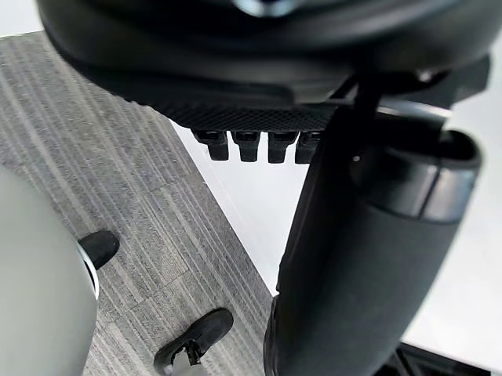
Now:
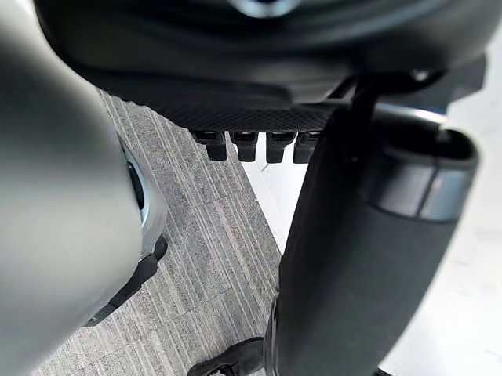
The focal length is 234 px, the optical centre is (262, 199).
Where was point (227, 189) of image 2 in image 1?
[173, 174]
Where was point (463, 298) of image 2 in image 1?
hidden
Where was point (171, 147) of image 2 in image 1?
[105, 134]
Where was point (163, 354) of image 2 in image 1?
[126, 343]
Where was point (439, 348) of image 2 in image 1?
hidden
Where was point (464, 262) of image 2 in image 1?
hidden
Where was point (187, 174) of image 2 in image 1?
[127, 161]
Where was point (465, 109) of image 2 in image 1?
hidden
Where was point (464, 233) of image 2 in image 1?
hidden
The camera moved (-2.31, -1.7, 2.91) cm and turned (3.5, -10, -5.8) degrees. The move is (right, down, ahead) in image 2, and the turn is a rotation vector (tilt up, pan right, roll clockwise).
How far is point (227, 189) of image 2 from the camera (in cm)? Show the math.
Match in image 1: (173, 174)
Lens distortion: small
Without the rotation = (173, 174) rotated by (-3.5, 10, 5.8) degrees = (220, 183)
Parallax in x = 220 - 227 = -7 px, too small to triangulate
Depth by eye ≈ 59.5 cm
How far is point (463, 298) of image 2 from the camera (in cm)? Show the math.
Match in image 1: hidden, so can't triangulate
Depth by eye ≈ 22.2 cm
